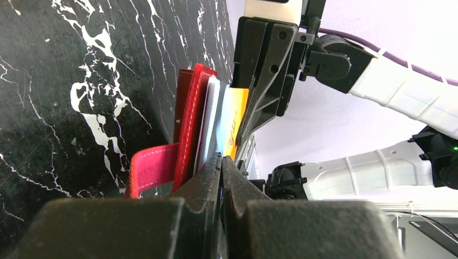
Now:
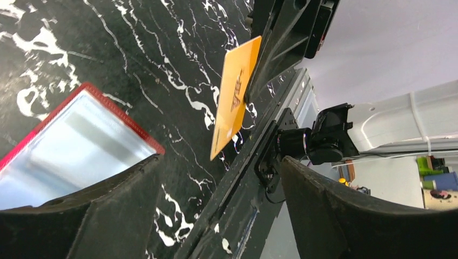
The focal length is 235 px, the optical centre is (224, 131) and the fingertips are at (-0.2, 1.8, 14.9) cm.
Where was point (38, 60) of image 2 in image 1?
[95, 57]
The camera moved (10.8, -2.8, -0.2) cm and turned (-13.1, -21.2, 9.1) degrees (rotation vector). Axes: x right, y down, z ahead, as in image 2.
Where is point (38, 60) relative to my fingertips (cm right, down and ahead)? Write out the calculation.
In image 1: (95, 57)
Lens distortion: small
Corrected for the turn = (95, 57) rotated by (13.1, 21.2, -9.1) degrees = (173, 21)
Disparity in x = 173 − 38 = 135 px
Pixels from centre = 173 − 224 = -51 px
Depth = (focal length × move right − pixels from centre × move ahead) ÷ disparity = (235 × 10.8 − (-51) × (-0.2)) ÷ 135 = (2538 − 10.2) ÷ 135 = 2527.8 ÷ 135 = 18.7 cm
Right of the camera ≈ -15.2 cm
Down from the camera ≈ -5.8 cm
Offset = (right, down, depth) − fingertips = (-15.2, -5.8, 18.7) − (-0.2, 1.8, 14.9) = (-15.0, -7.6, 3.8) cm
Between the fingers? no
